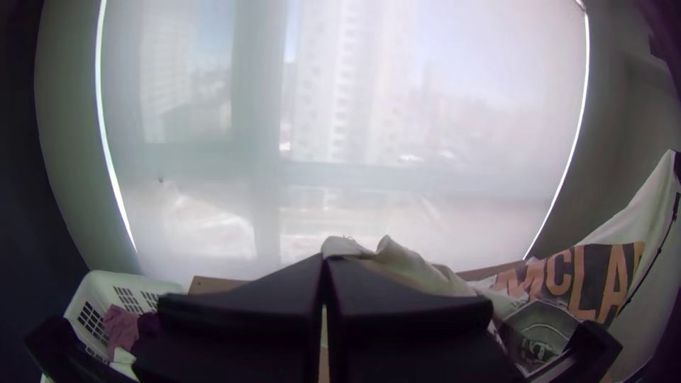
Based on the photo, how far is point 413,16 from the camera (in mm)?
477

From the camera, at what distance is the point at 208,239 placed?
739mm

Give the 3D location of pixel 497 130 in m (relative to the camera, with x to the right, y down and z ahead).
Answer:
(0.576, -0.219, 0.637)

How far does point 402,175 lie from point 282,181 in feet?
1.135

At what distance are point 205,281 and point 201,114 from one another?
43.7 centimetres

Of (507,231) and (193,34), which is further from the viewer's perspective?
(507,231)

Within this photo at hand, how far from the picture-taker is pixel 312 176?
0.670 metres

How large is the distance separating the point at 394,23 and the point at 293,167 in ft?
1.555

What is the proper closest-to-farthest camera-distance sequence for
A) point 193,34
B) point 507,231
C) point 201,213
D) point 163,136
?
point 193,34 < point 163,136 < point 201,213 < point 507,231

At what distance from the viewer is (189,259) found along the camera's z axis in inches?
30.40

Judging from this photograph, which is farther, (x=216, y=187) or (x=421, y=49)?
(x=216, y=187)

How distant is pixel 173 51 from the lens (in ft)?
1.542

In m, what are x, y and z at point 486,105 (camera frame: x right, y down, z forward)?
(0.507, -0.282, 0.596)

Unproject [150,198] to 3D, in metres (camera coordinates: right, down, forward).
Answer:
(-0.567, 0.009, 0.656)

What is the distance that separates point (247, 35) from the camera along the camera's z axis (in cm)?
48.2

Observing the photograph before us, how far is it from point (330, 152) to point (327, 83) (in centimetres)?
18.4

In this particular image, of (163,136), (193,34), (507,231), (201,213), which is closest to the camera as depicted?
(193,34)

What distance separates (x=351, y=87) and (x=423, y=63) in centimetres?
21.2

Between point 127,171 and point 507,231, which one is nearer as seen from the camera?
point 127,171

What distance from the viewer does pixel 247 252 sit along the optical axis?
773mm

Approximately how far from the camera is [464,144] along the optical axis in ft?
2.154

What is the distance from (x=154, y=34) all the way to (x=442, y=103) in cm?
82.7

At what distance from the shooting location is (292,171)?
0.660 m
